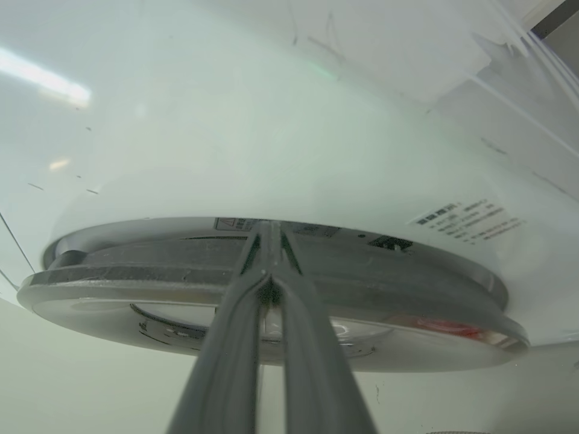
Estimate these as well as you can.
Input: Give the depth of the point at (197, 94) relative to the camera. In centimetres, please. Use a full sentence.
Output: The distance from the camera to the point at (197, 94) is 10.0 centimetres.
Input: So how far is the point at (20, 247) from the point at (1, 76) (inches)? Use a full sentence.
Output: In the real scene, the point at (20, 247) and the point at (1, 76) are separated by 6.8 inches, point to point.
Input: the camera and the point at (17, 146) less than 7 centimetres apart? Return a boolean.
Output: false
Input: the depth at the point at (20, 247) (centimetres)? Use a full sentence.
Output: The depth of the point at (20, 247) is 21.0 centimetres.
